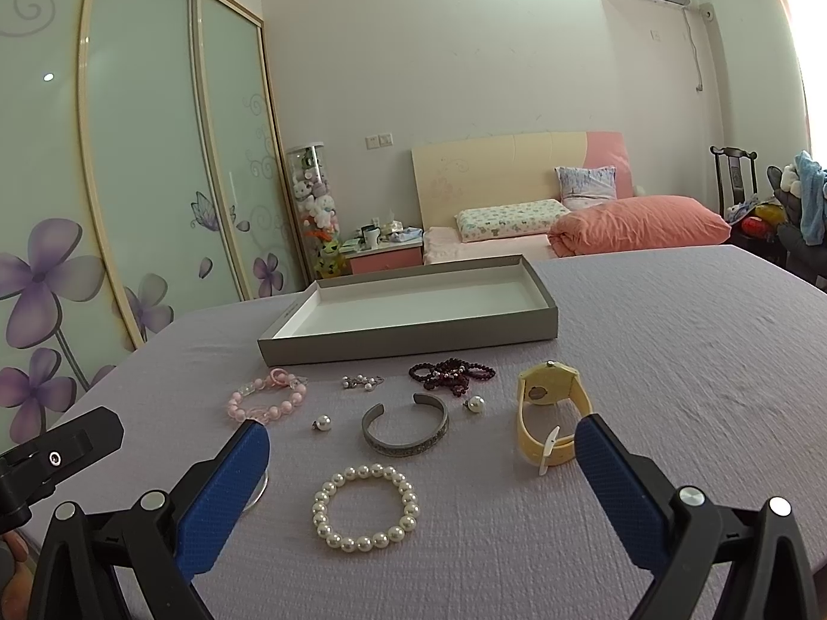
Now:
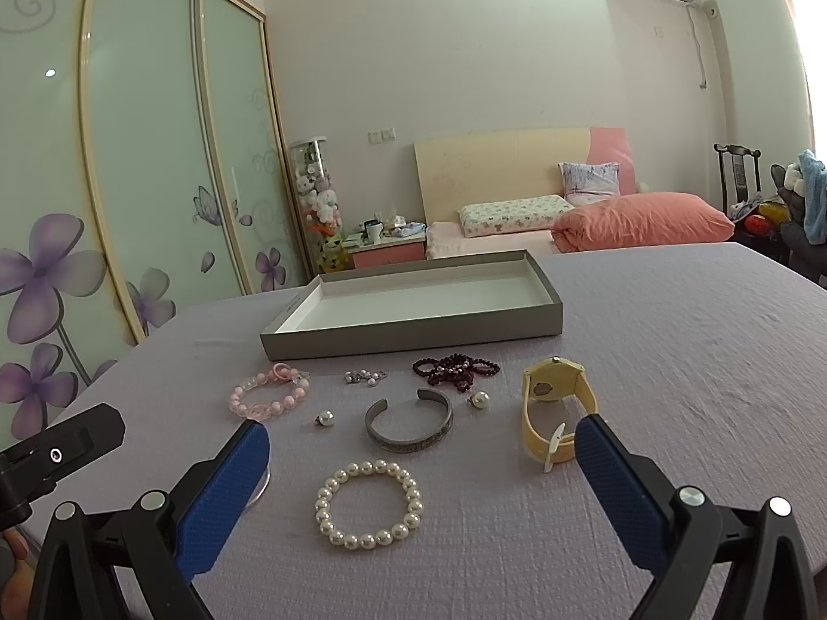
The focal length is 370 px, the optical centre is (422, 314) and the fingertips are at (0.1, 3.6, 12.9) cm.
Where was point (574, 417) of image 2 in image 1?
[570, 421]
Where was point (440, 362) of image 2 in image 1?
[436, 367]
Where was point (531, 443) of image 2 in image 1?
[526, 446]
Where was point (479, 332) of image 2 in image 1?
[475, 336]
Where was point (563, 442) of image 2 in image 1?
[558, 445]
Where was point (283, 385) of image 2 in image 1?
[281, 390]
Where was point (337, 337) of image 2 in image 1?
[333, 342]
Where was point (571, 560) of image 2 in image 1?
[566, 562]
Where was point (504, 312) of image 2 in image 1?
[499, 317]
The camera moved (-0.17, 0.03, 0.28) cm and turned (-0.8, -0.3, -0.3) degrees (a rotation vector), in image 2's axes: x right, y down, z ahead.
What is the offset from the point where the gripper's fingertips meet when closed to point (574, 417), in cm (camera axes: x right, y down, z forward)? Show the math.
Same point in image 1: (570, 421)
Lens distortion: too large to triangulate
Depth by eye ≈ 24.5 cm
Right of the camera ≈ 11.1 cm
Down from the camera ≈ 7.5 cm
Offset = (right, down, depth) − fingertips = (11.1, 7.5, 24.5) − (0.1, 3.6, 12.9) = (11.0, 3.9, 11.6) cm
Would the fingertips close on that exact spot? no
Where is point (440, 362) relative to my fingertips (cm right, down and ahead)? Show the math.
Same point in image 1: (436, 367)
Lens distortion: small
With the camera's turn undone = (436, 367) rotated by (0.8, 0.3, 0.3) degrees = (438, 362)
Parallax in x = 438 − 440 = -2 px, too small to triangulate
Depth by eye ≈ 33.0 cm
Right of the camera = (x − centre x) × depth / focal length = (440 − 422) × 33.0 / 370 = 1.6 cm
Down from the camera = (y − centre y) × depth / focal length = (362 − 314) × 33.0 / 370 = 4.3 cm
Offset = (right, down, depth) − fingertips = (1.6, 4.3, 33.0) − (0.1, 3.6, 12.9) = (1.5, 0.7, 20.1) cm
Would the fingertips close on that exact spot? no
